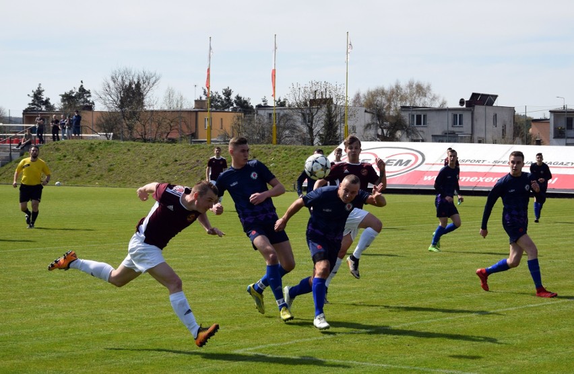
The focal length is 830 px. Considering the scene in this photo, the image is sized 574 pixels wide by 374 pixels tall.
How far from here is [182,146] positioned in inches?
2525

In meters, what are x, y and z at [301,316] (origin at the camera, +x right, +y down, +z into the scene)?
(0.19, 1.67, 10.66)

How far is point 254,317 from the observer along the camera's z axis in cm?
1059

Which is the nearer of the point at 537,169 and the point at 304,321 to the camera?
the point at 304,321

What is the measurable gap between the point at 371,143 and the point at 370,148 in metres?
0.99

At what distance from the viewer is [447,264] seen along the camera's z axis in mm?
15961

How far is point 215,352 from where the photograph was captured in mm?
8641

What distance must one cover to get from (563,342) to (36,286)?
789cm

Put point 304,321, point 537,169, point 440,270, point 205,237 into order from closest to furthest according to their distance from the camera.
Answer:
point 304,321 < point 440,270 < point 205,237 < point 537,169

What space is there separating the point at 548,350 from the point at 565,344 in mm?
413

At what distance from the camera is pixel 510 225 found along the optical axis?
12320 millimetres

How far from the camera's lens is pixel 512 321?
1028 centimetres

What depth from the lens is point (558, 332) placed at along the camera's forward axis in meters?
9.58

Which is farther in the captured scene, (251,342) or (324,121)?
(324,121)

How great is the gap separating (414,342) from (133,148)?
57740 mm

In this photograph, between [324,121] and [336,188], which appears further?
[324,121]

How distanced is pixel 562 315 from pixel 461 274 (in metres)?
3.89

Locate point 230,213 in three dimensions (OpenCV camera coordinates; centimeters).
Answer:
(-211, 99, 3070)

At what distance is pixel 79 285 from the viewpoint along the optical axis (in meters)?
13.1

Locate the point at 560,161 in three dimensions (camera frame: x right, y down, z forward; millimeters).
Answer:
(14350, -1324, 43406)

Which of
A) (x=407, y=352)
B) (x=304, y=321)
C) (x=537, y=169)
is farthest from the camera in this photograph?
(x=537, y=169)

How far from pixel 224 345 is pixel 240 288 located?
3933mm

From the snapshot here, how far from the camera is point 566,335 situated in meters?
9.44
